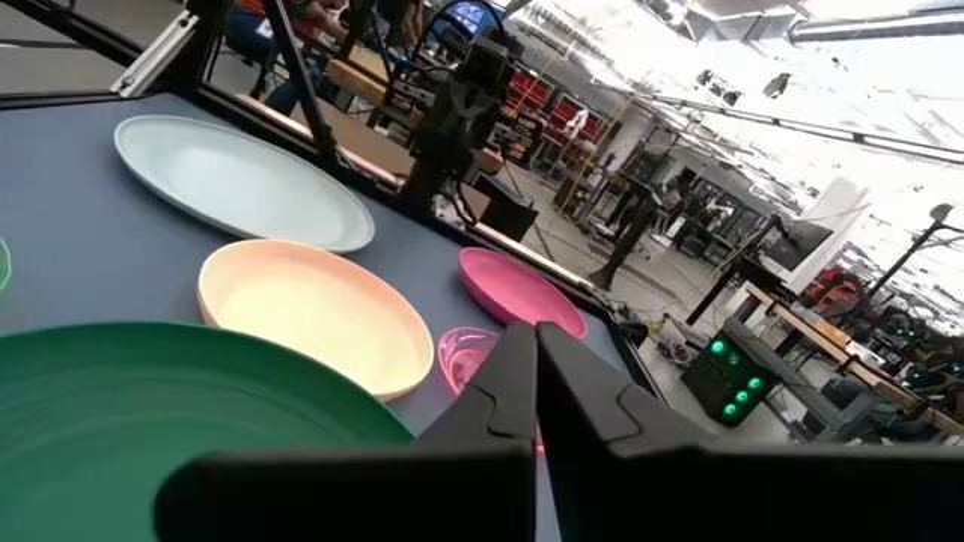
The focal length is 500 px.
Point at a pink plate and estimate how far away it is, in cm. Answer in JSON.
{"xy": [506, 286], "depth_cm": 67.4}
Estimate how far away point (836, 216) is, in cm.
358.5
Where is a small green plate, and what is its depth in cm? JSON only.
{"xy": [131, 396], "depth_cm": 24.1}
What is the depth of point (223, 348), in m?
0.265
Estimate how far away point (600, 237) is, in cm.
469.8
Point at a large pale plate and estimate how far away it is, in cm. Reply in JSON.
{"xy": [238, 182], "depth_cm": 51.5}
